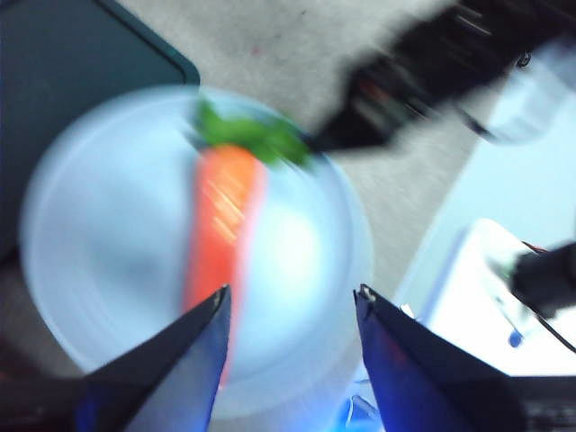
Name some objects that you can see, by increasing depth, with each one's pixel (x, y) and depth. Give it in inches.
- orange toy carrot: [227, 175], 10.5 in
- white plate: [107, 217], 10.8 in
- black tray: [59, 59], 12.8 in

